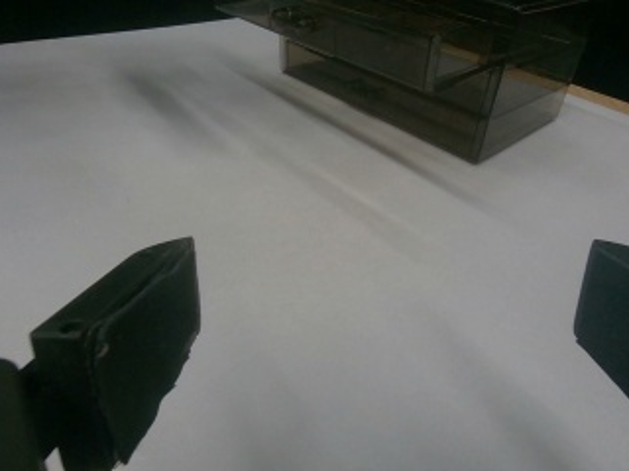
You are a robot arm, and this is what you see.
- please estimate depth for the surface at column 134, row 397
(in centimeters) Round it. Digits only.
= 7
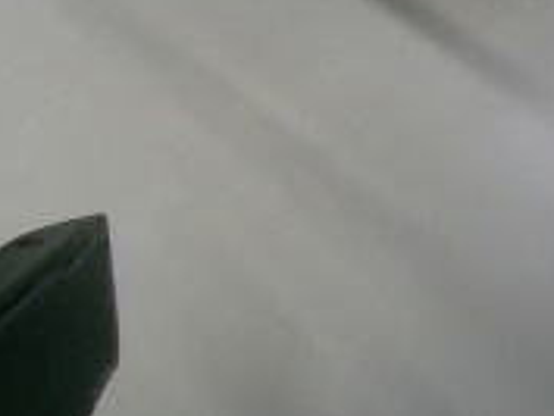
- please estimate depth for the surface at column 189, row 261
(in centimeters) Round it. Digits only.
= 17
